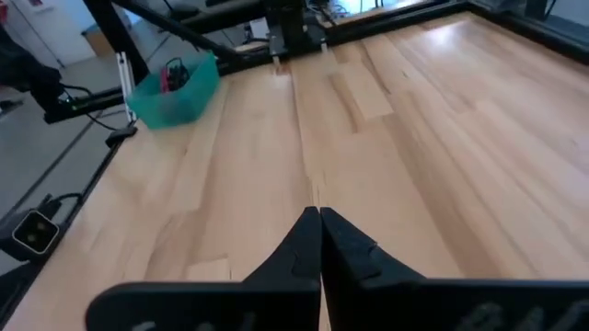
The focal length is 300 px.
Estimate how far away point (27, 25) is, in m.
4.253
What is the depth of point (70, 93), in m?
0.730
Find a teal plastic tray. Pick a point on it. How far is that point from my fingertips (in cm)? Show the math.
Where the fingertips would meet: at (320, 218), depth ≈ 10.9 cm
Teal plastic tray: at (168, 109), depth ≈ 53.2 cm
Ahead = object depth - fingertip depth = 53.2 - 10.9 = 42.3 cm
Right of the fingertips ≈ -23.1 cm
Down from the fingertips ≈ -12.2 cm
Distance = √(ahead² + right² + down²) = √(42.3² + (-23.1)² + (-12.2)²) = 49.7 cm
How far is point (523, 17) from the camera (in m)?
0.511
